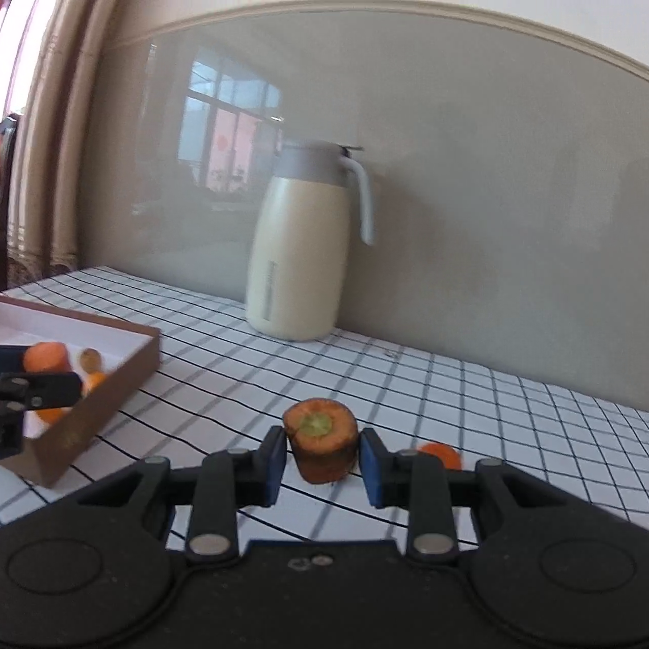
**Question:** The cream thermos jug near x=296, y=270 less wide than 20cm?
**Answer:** Yes

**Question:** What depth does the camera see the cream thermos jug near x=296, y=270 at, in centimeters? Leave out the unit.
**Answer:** 47.8

